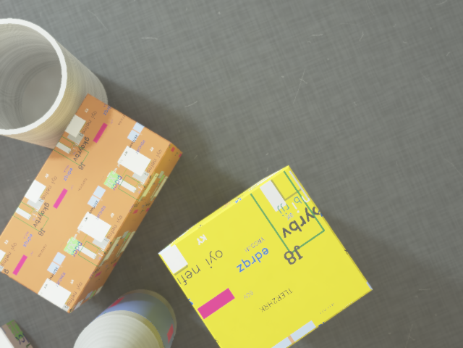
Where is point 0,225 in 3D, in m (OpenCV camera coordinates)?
(-0.189, 0.042, 0.400)

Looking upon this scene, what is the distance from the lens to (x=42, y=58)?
0.38 metres

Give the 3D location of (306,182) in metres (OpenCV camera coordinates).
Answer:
(0.061, 0.007, 0.402)

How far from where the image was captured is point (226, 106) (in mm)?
404

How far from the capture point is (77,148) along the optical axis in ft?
1.07

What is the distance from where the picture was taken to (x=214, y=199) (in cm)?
40.1

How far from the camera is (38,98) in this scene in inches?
15.77

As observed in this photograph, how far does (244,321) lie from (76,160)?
0.567ft

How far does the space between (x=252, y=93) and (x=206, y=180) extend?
0.265ft

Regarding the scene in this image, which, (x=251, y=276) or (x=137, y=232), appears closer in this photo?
(x=251, y=276)

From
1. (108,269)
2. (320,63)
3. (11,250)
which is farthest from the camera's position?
(320,63)

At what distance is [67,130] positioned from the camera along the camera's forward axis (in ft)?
1.08

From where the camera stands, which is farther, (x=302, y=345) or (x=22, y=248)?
(x=302, y=345)

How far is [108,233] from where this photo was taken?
32.5 cm

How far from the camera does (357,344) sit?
39.6 cm

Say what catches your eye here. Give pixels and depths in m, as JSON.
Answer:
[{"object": "box", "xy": [85, 204], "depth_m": 0.326}]

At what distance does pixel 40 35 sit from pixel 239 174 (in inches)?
7.08

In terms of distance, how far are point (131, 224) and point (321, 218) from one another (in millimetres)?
182
